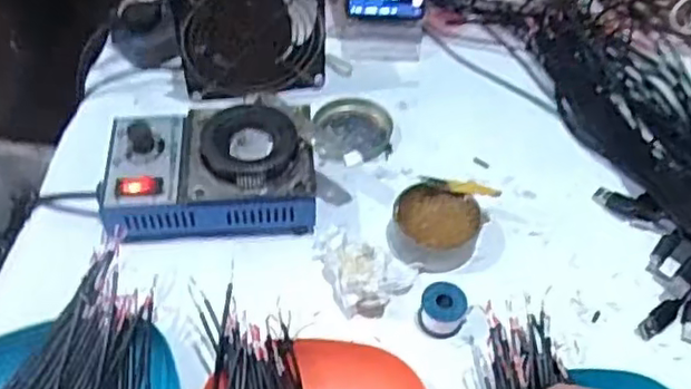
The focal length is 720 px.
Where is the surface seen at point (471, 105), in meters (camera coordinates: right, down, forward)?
(0.109, -0.077, 0.618)

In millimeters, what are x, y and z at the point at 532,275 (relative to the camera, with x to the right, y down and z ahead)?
(135, 59, 514)

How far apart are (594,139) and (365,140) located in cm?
19.2

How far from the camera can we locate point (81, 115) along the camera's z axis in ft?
1.973

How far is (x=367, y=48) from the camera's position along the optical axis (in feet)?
2.206

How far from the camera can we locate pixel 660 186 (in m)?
0.555

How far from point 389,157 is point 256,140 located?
119 millimetres

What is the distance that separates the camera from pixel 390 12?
0.657m

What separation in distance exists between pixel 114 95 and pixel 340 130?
198 millimetres

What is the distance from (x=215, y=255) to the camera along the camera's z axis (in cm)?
51.0

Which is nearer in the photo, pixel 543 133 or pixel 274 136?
pixel 274 136

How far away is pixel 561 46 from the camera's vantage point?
659mm

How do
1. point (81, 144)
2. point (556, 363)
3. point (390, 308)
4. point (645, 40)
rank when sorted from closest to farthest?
1. point (556, 363)
2. point (390, 308)
3. point (81, 144)
4. point (645, 40)

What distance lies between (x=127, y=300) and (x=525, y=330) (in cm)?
24.8

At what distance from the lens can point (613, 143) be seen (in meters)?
0.591

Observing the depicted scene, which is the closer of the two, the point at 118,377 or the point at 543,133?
the point at 118,377

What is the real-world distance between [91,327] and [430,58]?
1.255 ft

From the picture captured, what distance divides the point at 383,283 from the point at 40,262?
0.830ft

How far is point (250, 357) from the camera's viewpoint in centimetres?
42.8

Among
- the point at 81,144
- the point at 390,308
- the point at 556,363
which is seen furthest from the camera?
the point at 81,144

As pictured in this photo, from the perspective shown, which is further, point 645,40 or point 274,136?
point 645,40

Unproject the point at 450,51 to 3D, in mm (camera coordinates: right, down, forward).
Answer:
(98, -133, 668)

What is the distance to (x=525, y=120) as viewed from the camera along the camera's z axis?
609 millimetres
